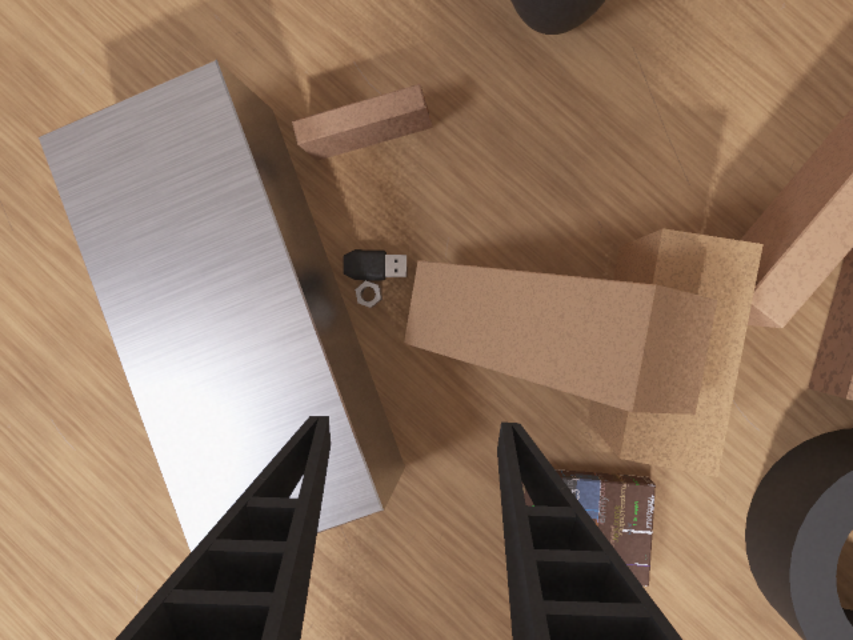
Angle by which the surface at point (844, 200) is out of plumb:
89 deg
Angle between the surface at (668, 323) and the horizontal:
42 deg
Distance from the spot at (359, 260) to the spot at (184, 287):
9.3 centimeters
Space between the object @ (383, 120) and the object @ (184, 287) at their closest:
1.3 centimeters
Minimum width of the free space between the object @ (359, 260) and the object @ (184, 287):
0.6 centimeters
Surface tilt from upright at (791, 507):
0 deg
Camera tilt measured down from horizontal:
84 deg
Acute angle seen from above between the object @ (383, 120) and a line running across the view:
14 deg
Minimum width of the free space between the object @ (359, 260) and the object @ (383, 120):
5.3 centimeters
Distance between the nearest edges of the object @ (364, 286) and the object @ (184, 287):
0.8 centimeters
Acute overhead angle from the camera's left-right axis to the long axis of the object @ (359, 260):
2 deg
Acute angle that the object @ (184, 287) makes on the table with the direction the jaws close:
67 deg
